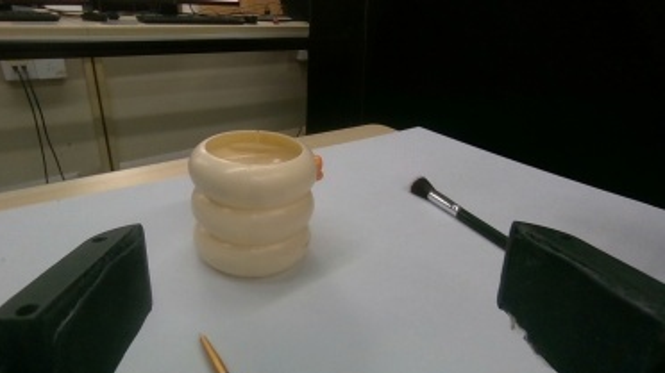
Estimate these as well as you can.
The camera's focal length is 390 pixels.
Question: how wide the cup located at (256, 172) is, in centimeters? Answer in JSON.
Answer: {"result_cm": 9.6}

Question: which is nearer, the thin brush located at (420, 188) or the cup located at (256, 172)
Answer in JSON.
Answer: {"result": "cup"}

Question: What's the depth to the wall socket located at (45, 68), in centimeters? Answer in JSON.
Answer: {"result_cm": 122.1}

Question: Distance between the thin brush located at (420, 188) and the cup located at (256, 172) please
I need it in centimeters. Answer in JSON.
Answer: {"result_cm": 26.4}

